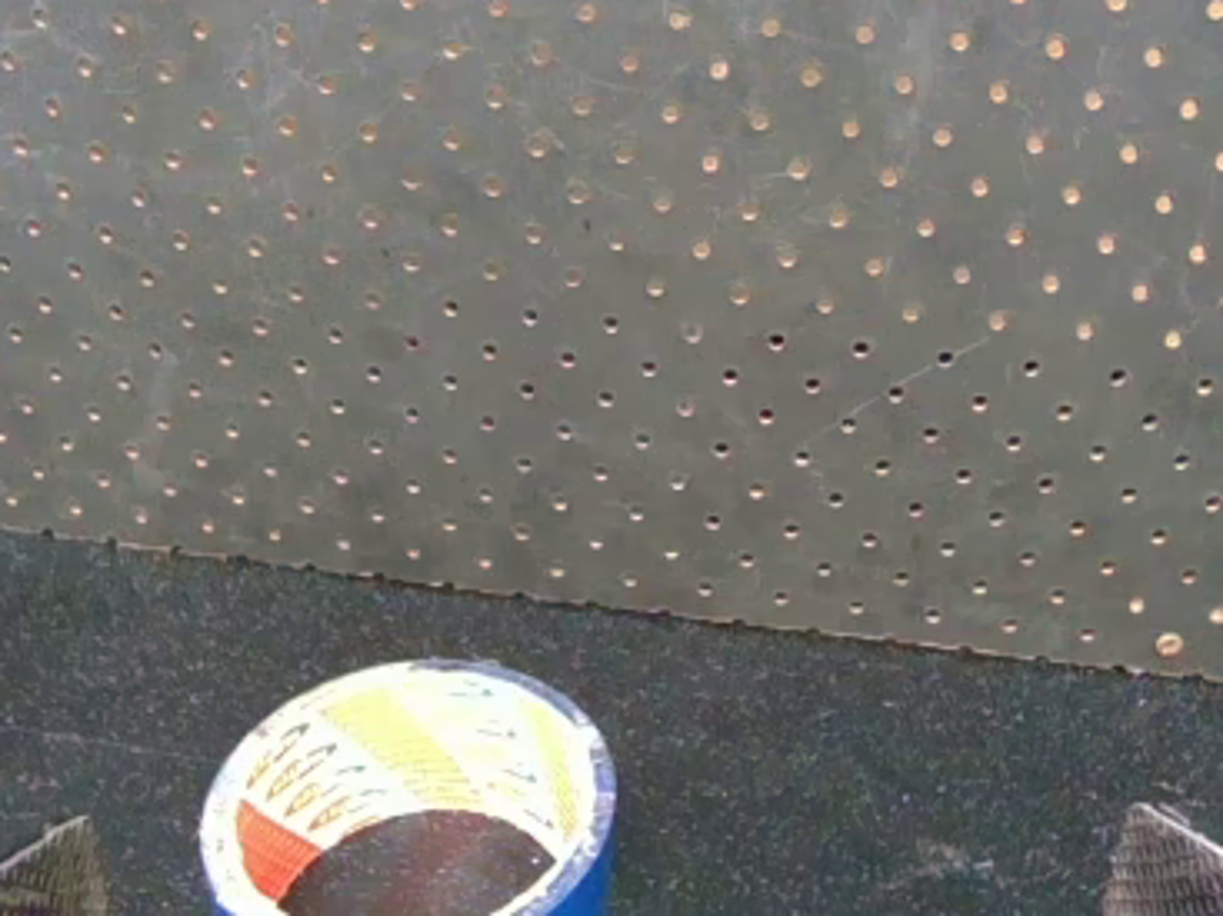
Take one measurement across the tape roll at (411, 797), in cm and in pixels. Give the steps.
True size ≈ 8.3 cm
Edges: (208, 873), (608, 867)
Apparent size = √((608 - 208)² + (873 - 867)²) = 400 px
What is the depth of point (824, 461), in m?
0.350
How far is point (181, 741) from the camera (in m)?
0.322
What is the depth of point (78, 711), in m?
0.331
